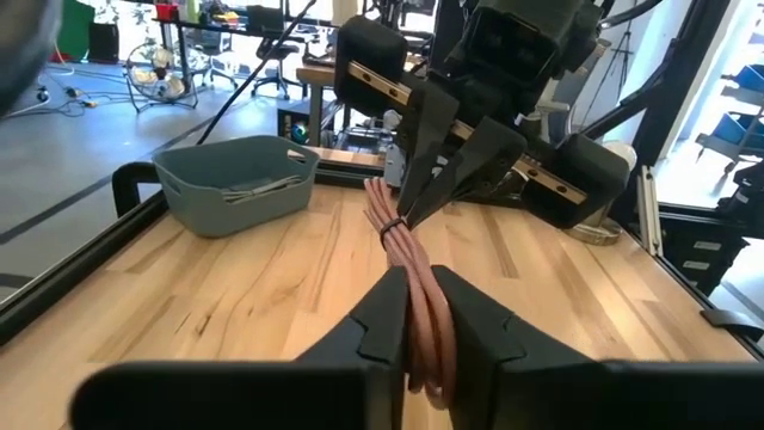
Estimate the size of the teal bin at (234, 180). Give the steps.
True size: about 19.8 cm
Opposite edges: (166, 198), (314, 174)
Apparent size = sqrt((314 - 166)^2 + (198 - 174)^2) = 150 px
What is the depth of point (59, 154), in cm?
260.9
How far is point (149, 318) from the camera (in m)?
0.370
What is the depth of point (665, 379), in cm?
3.5
